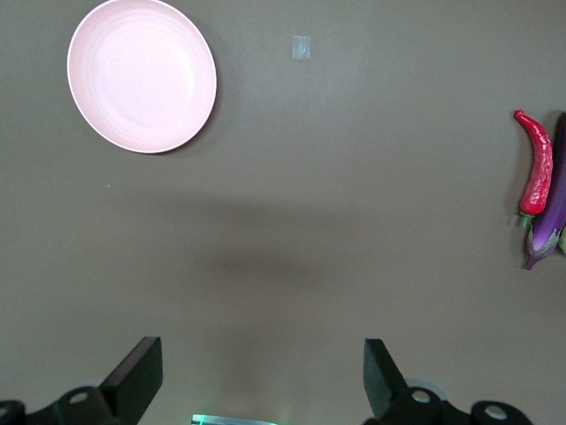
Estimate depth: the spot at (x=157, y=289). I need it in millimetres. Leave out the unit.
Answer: 561
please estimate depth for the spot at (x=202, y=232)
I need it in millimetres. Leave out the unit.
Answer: 539
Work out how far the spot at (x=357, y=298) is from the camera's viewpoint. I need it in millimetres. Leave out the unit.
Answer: 572
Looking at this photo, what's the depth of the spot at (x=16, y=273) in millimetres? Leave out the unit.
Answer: 550
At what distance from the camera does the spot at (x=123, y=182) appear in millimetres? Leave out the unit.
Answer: 518
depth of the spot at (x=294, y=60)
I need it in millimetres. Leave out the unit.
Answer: 481
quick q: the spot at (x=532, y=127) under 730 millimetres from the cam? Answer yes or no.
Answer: Yes.
